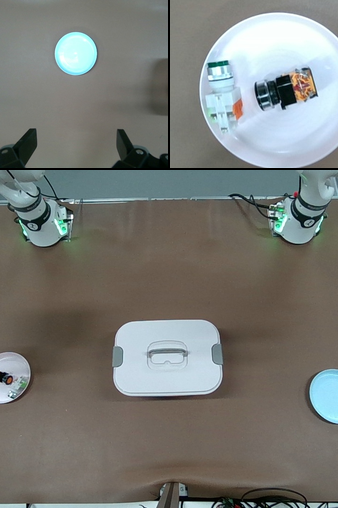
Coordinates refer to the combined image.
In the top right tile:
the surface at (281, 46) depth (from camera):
33 cm.
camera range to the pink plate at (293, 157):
34 cm.
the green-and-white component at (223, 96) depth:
32 cm.
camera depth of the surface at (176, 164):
38 cm.
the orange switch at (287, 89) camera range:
31 cm.
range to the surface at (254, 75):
34 cm.
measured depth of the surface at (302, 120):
34 cm.
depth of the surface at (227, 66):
32 cm.
